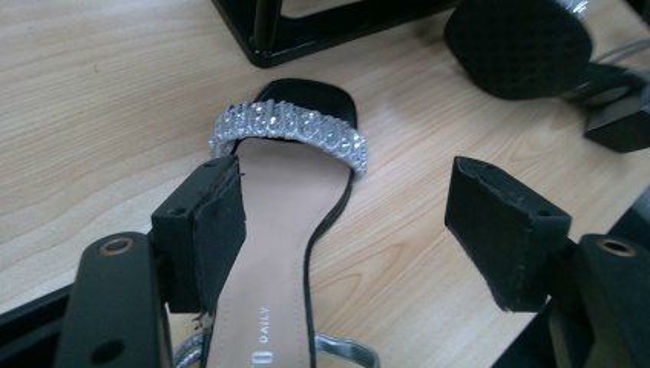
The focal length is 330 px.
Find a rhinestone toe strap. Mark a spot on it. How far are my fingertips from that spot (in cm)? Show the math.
Where the fingertips would meet: at (354, 190), depth ≈ 11.2 cm
Rhinestone toe strap: at (264, 118), depth ≈ 19.9 cm
Ahead = object depth - fingertip depth = 19.9 - 11.2 = 8.7 cm
Right of the fingertips ≈ -4.6 cm
Down from the fingertips ≈ -4.1 cm
Distance = √(ahead² + right² + down²) = √(8.7² + (-4.6)² + (-4.1)²) = 10.7 cm
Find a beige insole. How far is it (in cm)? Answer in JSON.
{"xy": [295, 180], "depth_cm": 23.0}
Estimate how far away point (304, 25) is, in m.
0.269
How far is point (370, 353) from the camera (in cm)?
20.7
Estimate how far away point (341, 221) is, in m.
0.232
